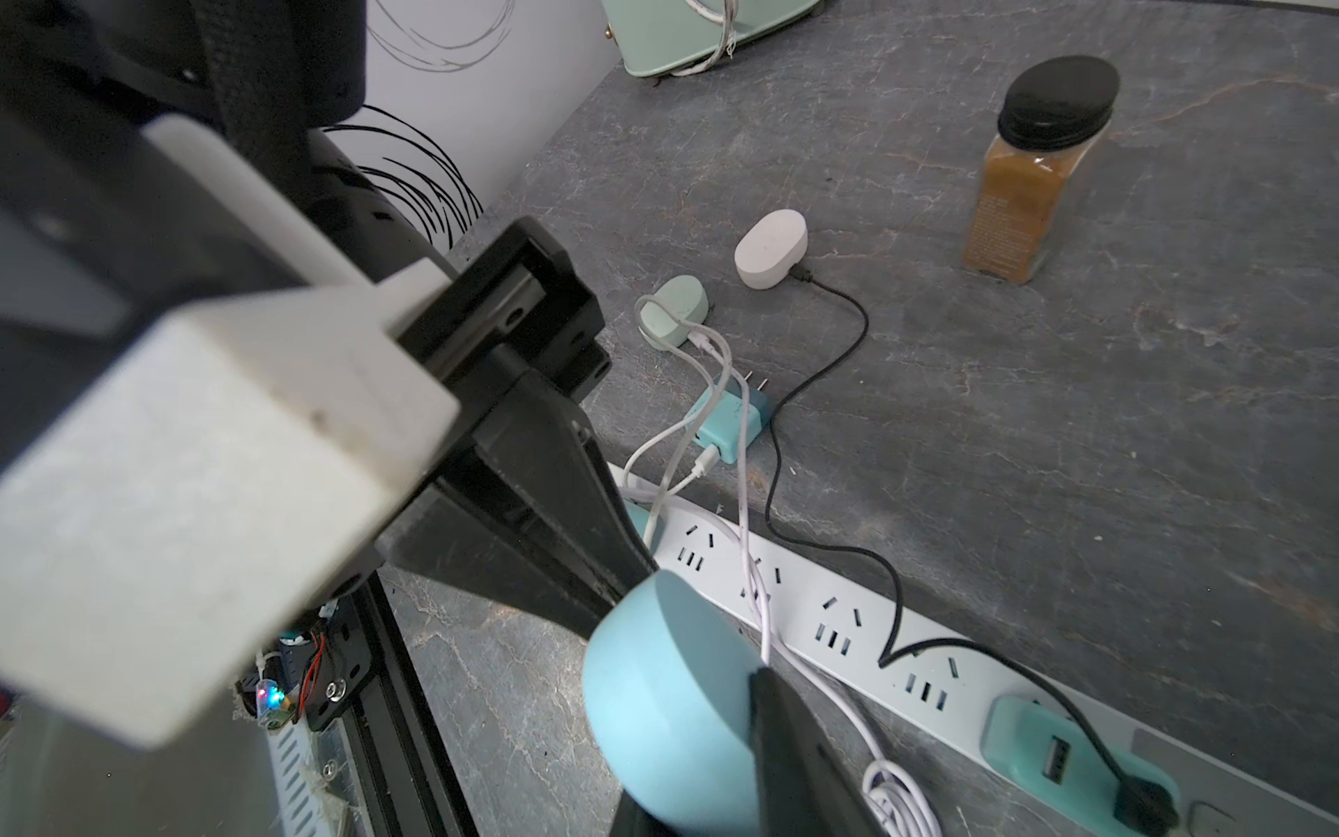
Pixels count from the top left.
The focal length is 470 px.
The real-world distance between the plugged adapter near (1049,752) and the power strip near (834,615) is approximately 3.9 inches.
Measured point to point, the loose adapter near (724,428) and the white case near (773,249) are 6.3 inches apart.
The real width of the white case near (773,249) is roughly 1.9 inches.
